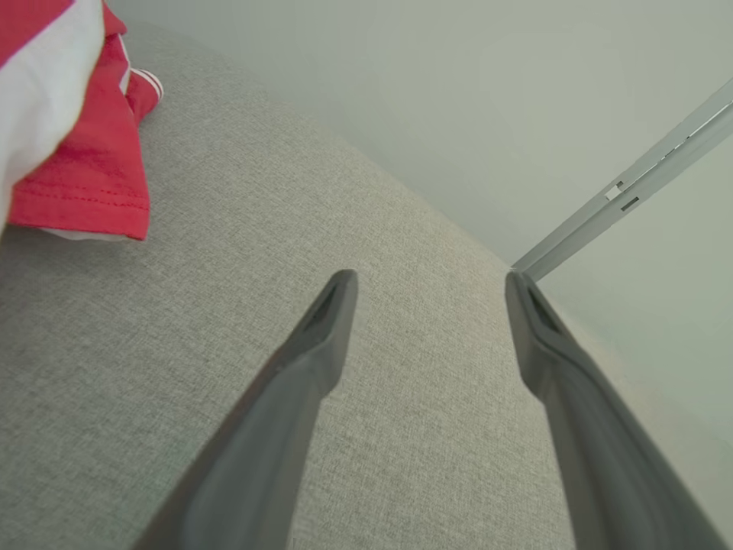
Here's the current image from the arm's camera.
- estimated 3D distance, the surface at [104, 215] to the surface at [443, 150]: 23.6 inches
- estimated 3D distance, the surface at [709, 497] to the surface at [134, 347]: 21.3 inches
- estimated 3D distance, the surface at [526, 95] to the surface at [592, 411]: 25.5 inches
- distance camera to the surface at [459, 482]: 8.1 inches
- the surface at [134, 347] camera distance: 6.6 inches
